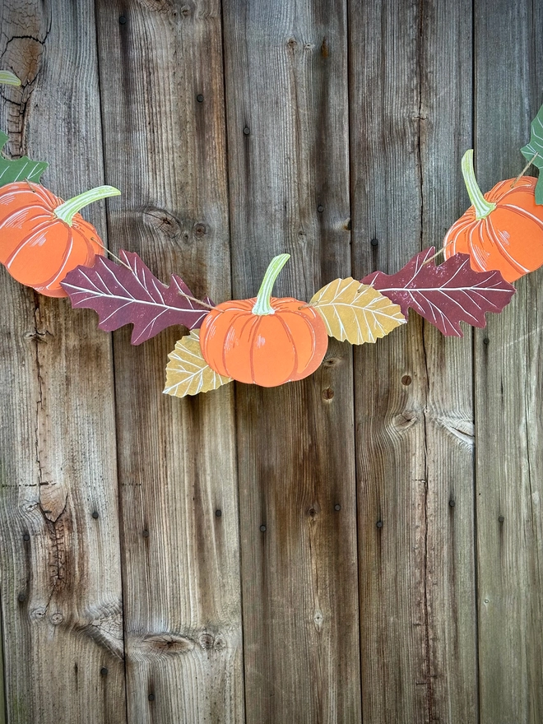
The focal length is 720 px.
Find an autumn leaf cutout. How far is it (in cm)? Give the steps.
Pixel: (444, 291)
Edge pixels: (362, 280), (510, 299)
Apparent size = √((510 - 362)² + (299 - 280)²) = 149 px
Physical size ≈ 17.0 cm
Depth = focal length × physical size / apparent size = 720 × 17.0 / 149 = 82.1 cm
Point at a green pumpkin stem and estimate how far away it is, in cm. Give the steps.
Pixel: (474, 187)
Edge pixels: (464, 154), (484, 218)
Apparent size = √((484 - 464)² + (218 - 154)²) = 67 px
Physical size ≈ 7.8 cm
Depth = focal length × physical size / apparent size = 720 × 7.8 / 67 = 83.8 cm
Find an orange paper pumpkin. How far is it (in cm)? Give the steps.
Pixel: (264, 336)
Edge pixels: (200, 341), (325, 331)
Apparent size = √((325 - 200)² + (341 - 331)²) = 125 px
Physical size ≈ 13.8 cm
Depth = focal length × physical size / apparent size = 720 × 13.8 / 125 = 79.5 cm
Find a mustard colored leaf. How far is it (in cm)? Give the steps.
Pixel: (356, 311)
Edge pixels: (313, 297), (404, 323)
Apparent size = √((404 - 313)² + (323 - 297)²) = 95 px
Physical size ≈ 10.7 cm
Depth = focal length × physical size / apparent size = 720 × 10.7 / 95 = 81.1 cm
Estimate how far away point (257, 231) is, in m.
0.90
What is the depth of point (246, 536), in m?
0.91
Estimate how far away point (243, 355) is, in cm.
78.5
